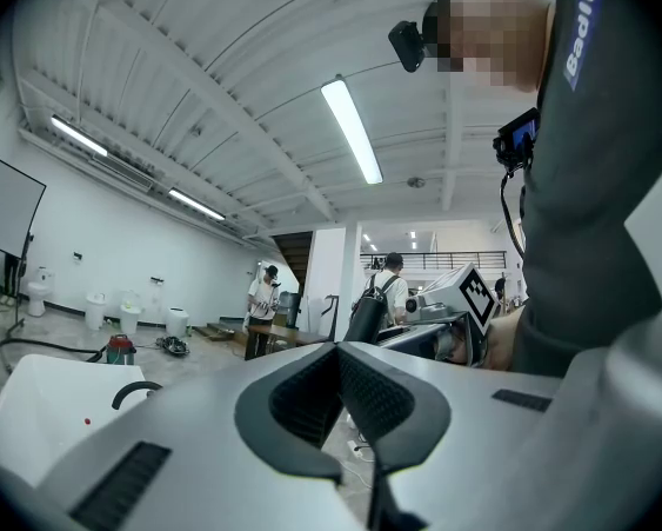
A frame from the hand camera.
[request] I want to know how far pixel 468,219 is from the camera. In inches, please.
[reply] It's roughly 89.6 inches from the lens.
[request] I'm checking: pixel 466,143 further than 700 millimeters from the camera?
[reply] Yes.
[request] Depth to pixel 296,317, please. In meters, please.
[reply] Close to 4.416 meters.
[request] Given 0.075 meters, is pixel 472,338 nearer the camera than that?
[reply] No.
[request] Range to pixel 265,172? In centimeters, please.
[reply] It's about 243.1 centimeters away.
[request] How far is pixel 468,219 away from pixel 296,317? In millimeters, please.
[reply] It's about 4204 millimeters.
